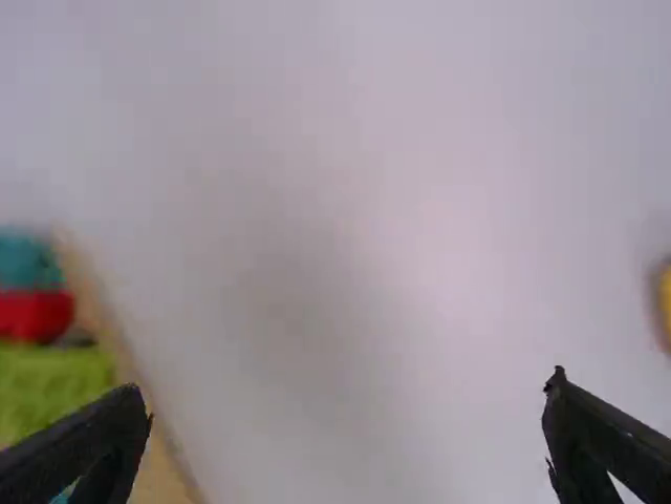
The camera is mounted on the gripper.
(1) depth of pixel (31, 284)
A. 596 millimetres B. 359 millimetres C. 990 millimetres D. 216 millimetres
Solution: D. 216 millimetres
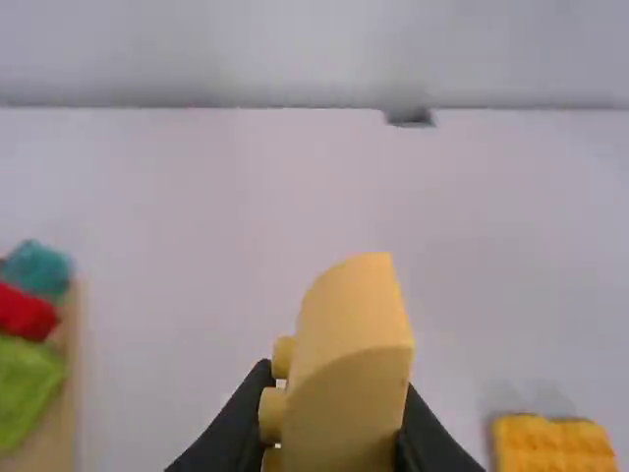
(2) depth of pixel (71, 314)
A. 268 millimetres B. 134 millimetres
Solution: A. 268 millimetres
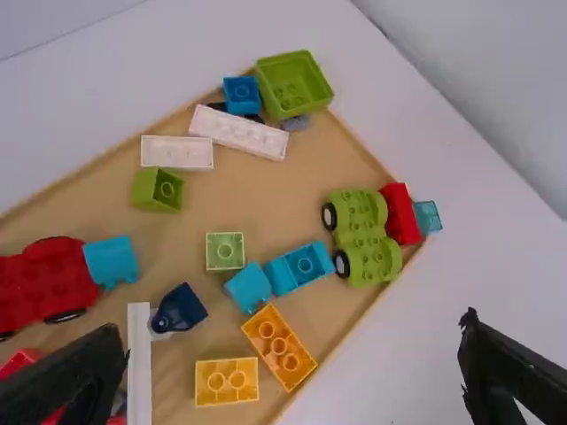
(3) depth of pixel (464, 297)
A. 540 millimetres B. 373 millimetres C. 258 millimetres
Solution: B. 373 millimetres
